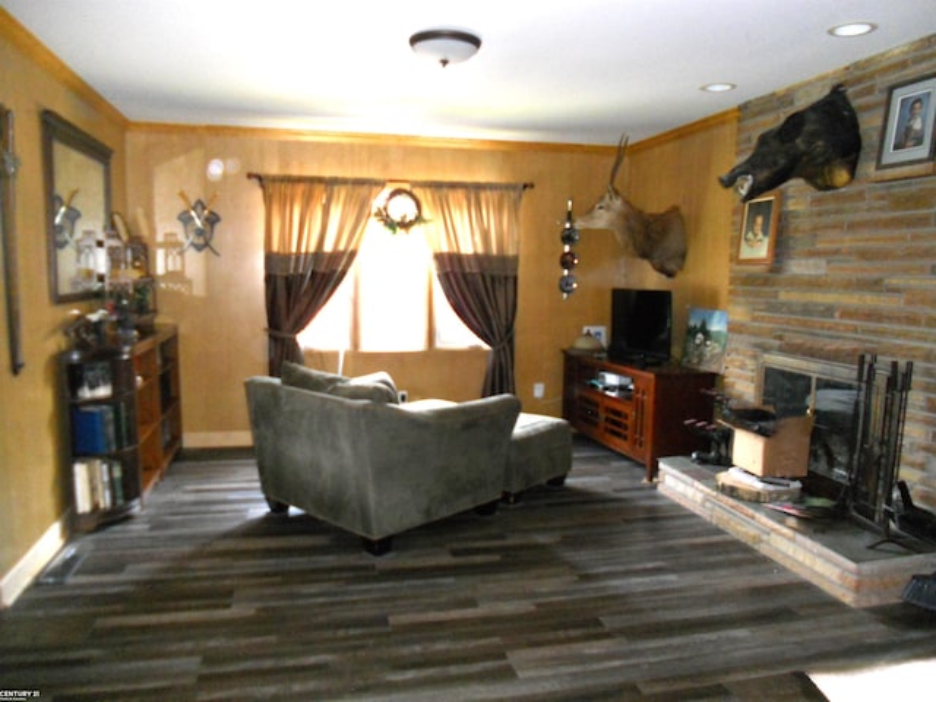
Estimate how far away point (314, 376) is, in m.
3.529
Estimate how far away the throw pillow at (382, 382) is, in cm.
343.5
